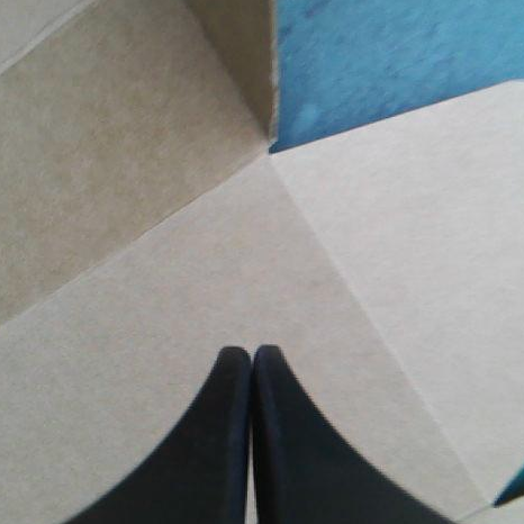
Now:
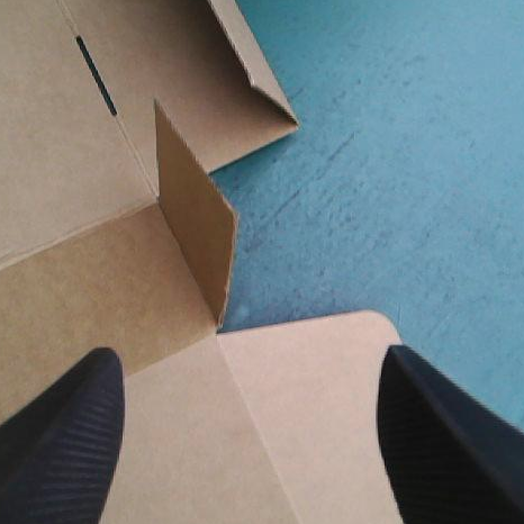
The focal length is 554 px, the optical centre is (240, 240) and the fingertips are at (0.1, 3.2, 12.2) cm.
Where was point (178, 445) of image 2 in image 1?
[236, 307]
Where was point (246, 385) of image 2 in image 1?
[322, 219]
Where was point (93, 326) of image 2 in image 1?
[95, 165]
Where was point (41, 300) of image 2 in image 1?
[21, 138]
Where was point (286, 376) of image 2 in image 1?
[380, 199]
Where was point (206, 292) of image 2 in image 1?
[246, 91]
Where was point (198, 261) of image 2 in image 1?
[228, 41]
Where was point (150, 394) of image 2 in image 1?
[185, 247]
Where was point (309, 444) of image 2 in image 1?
[422, 289]
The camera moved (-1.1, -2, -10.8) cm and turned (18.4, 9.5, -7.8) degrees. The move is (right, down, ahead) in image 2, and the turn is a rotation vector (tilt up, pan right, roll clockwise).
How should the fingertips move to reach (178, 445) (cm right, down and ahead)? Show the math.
In image 1: (236, 307)
Lens distortion: small
Corrected for the turn = (236, 307) rotated by (-18.4, -9.5, 7.8) degrees = (114, 497)
Shift in x = 114 - 178 = -64 px
Pixels from centre = 114 - 240 = -126 px
Depth = (focal length * move right - pixels from centre * move ahead) / shift = (554 * (-1.1) - (-126) * (-10.8)) / (-64) = (-609.4 - 1360.8) / (-64) = -1970.2 / (-64) = 30.8 cm
Right of the camera = (x - centre x) * depth / focal length = (178 - 240) * 30.8 / 554 = -3.4 cm
Down from the camera = (y - centre y) * depth / focal length = (445 - 240) * 30.8 / 554 = 11.4 cm
From the fingertips = (right, down, depth) - fingertips = (-3.4, 11.4, 30.8) - (0.1, 3.2, 12.2) = (-3.5, 8.2, 18.6) cm
If I closed now, would that point be between the fingertips? no
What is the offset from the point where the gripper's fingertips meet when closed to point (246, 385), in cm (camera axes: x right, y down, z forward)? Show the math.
In image 1: (322, 219)
Lens distortion: small
Corrected for the turn = (322, 219) rotated by (-18.4, -9.5, 7.8) degrees = (220, 406)
Shift in x = 220 - 246 = -26 px
Pixels from centre = 220 - 240 = -20 px
Depth = (focal length * move right - pixels from centre * move ahead) / shift = (554 * (-1.1) - (-20) * (-10.8)) / (-26) = (-609.4 - 216) / (-26) = -825.4 / (-26) = 31.7 cm
Right of the camera = (x - centre x) * depth / focal length = (246 - 240) * 31.7 / 554 = 0.3 cm
Down from the camera = (y - centre y) * depth / focal length = (385 - 240) * 31.7 / 554 = 8.3 cm
From the fingertips = (right, down, depth) - fingertips = (0.3, 8.3, 31.7) - (0.1, 3.2, 12.2) = (0.2, 5.1, 19.5) cm
If I closed now, would that point be between the fingertips? no
